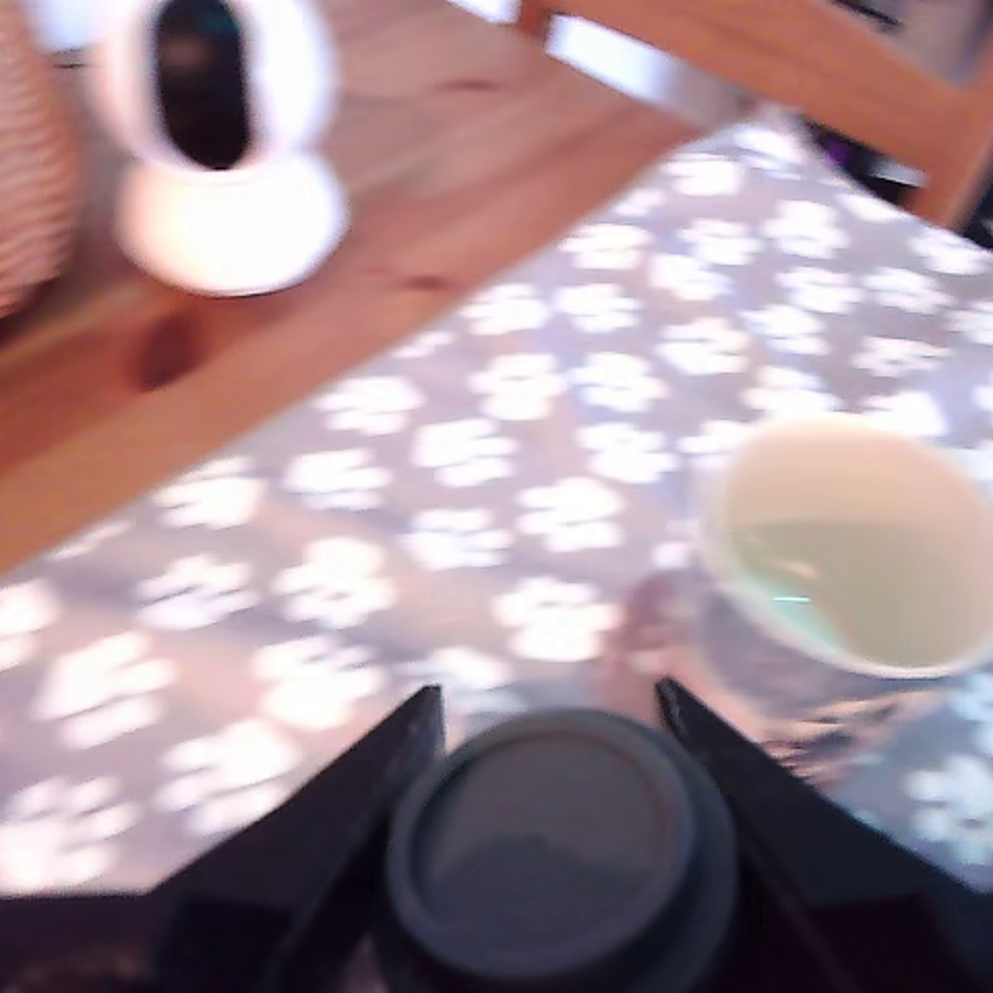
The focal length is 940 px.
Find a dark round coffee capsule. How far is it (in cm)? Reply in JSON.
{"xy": [557, 843], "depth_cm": 8.4}
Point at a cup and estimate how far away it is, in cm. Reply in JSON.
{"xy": [861, 545], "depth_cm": 28.5}
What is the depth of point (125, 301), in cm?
38.2
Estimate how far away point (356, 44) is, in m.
0.530
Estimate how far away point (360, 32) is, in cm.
53.9
